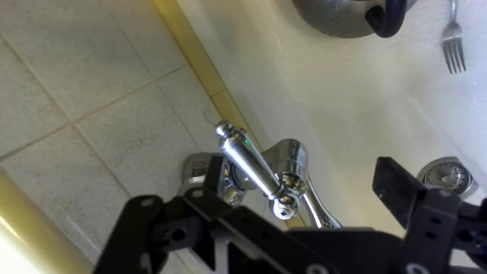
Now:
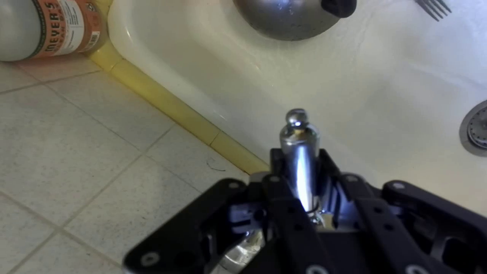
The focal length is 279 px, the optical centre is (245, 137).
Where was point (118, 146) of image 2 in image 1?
[135, 66]
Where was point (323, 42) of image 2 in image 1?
[347, 46]
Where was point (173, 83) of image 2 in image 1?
[200, 25]
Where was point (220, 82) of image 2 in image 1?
[240, 41]
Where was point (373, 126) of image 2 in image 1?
[353, 139]
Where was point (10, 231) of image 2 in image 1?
[30, 108]
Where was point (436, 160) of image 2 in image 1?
hidden
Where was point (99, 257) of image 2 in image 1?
[98, 161]
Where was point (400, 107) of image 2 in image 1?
[383, 133]
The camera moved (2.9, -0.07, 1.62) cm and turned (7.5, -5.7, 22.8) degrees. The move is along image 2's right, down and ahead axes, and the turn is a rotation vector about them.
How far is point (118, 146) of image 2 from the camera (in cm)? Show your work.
Same point in image 1: (135, 66)
Lens distortion: small
Without the rotation = (135, 66) rotated by (-7.5, 5.7, -22.8) degrees = (156, 145)
Parallax in x = 156 − 118 = 38 px
Pixels from centre = 156 − 245 = -89 px
Depth = (focal length × move right − pixels from centre × move ahead) ÷ parallax = (279 × 2.9 − (-89) × 1.62) ÷ 38 = (809.1 − (-144.18)) ÷ 38 = 953.28 ÷ 38 = 25.1 cm
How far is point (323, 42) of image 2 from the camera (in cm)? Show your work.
Same point in image 1: (347, 46)
Lens distortion: small
Without the rotation = (347, 46) rotated by (-7.5, 5.7, -22.8) degrees = (337, 45)
Parallax in x = 337 − 323 = 14 px
Pixels from centre = 337 − 245 = 92 px
Depth = (focal length × move right − pixels from centre × move ahead) ÷ parallax = (279 × 2.9 − 92 × 1.62) ÷ 14 = (809.1 − 149.04) ÷ 14 = 660.06 ÷ 14 = 47.1 cm
